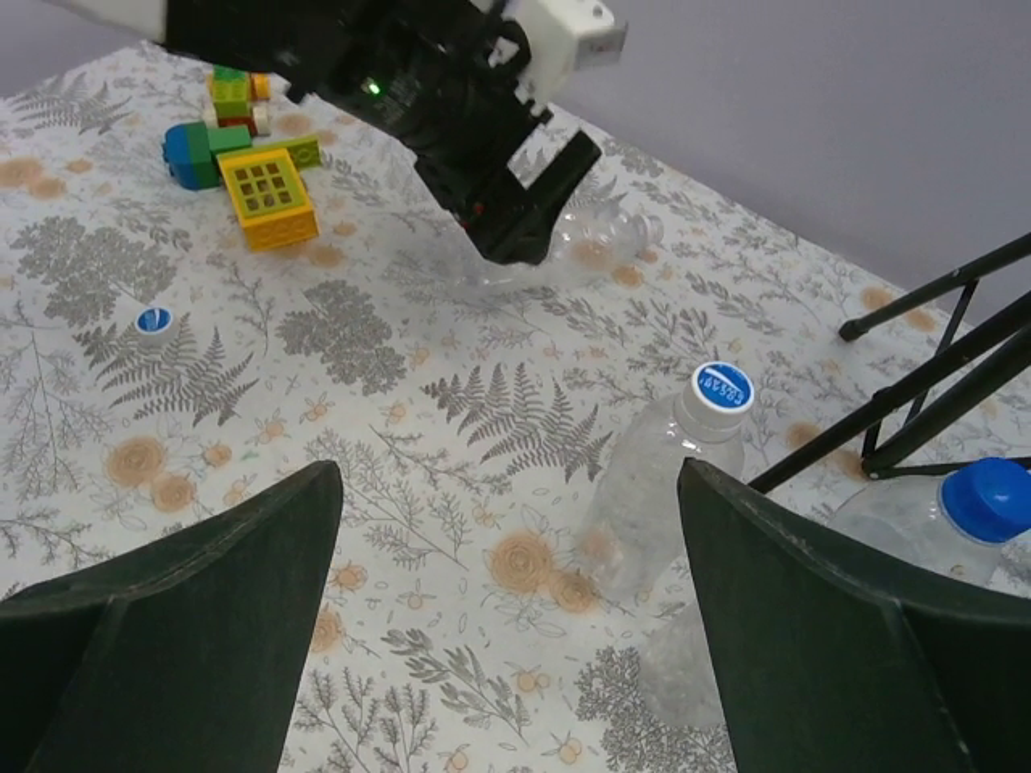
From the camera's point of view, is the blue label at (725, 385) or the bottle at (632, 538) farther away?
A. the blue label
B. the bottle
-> B. the bottle
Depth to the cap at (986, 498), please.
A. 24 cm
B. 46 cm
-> A. 24 cm
